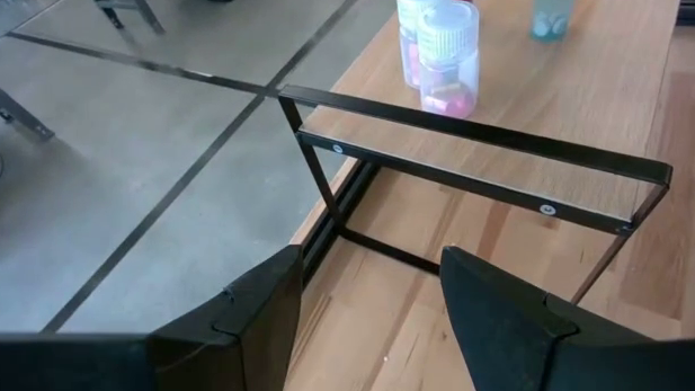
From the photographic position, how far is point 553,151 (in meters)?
0.158

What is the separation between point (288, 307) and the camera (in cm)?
8.5

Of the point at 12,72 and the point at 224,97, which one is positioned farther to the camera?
the point at 12,72

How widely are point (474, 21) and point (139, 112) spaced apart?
251.8cm

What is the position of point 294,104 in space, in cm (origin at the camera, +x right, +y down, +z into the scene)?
(-3.5, -6.0, 24.0)

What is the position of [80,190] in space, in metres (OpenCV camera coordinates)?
(-1.430, -0.024, 1.930)

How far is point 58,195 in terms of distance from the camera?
76.68 inches

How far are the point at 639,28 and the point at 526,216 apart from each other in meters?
0.163

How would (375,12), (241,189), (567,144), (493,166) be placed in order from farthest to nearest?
(375,12)
(241,189)
(493,166)
(567,144)

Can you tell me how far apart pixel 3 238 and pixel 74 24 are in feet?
8.156

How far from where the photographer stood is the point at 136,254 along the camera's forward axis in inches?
61.89

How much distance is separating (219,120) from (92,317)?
44.32 inches

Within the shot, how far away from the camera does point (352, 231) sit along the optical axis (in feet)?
1.199

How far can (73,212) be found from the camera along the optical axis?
1.837m

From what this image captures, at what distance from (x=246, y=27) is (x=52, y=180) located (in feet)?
5.152

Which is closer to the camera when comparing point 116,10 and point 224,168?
point 224,168

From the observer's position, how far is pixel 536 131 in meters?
0.207

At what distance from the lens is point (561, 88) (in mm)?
222

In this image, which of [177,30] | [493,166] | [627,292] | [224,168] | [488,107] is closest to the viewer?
[493,166]

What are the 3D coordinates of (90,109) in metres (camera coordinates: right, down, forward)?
(-1.714, -0.571, 2.411)

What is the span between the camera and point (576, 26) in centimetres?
25.3

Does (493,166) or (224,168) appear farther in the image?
(224,168)

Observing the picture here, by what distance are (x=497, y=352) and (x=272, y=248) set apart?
4.613ft
